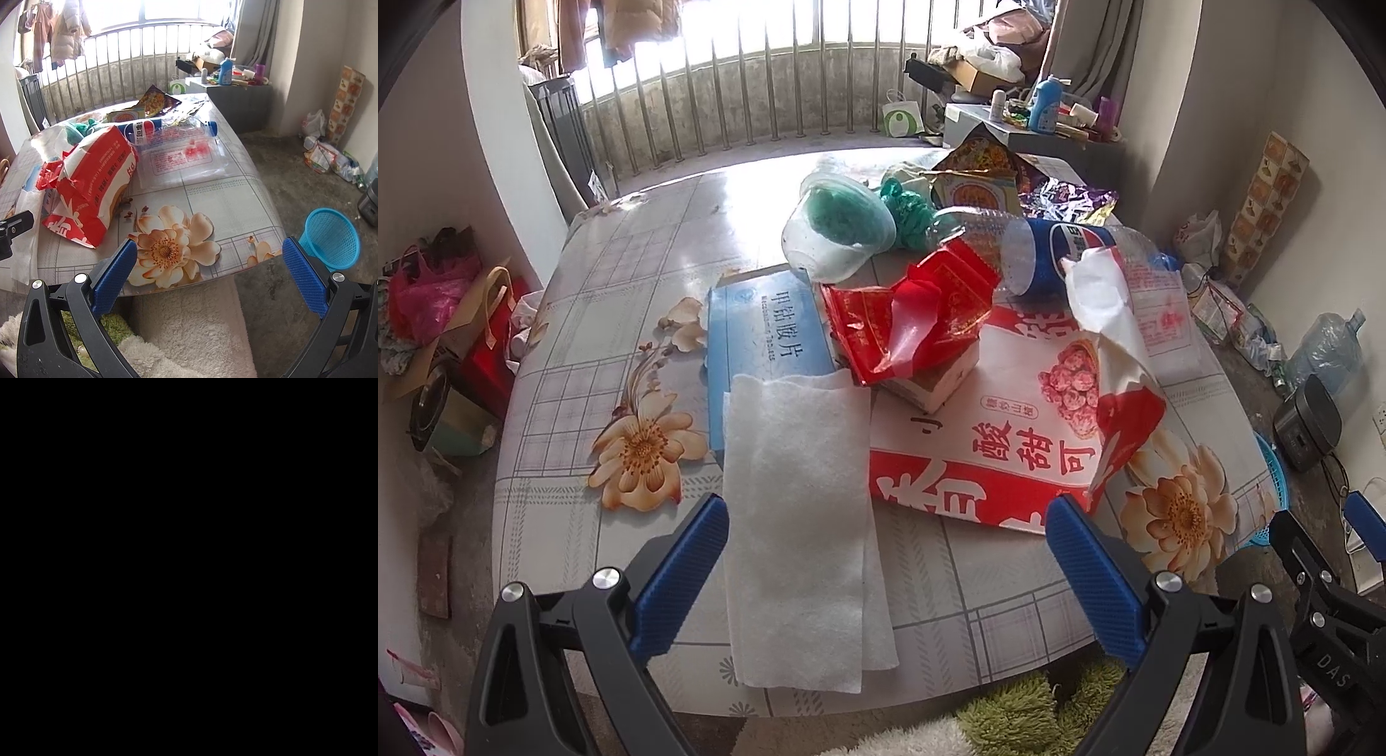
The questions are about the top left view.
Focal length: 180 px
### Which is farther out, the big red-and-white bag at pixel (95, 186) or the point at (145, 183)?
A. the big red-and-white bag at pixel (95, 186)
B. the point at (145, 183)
B

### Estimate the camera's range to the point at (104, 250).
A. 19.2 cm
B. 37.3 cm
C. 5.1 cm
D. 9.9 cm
A

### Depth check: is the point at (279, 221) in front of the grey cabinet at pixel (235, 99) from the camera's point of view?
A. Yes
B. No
A

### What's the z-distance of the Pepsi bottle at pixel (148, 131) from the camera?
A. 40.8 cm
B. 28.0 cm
B

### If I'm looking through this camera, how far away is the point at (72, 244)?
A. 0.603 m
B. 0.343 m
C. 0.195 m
C

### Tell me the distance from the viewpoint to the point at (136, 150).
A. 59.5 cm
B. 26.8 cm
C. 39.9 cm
B

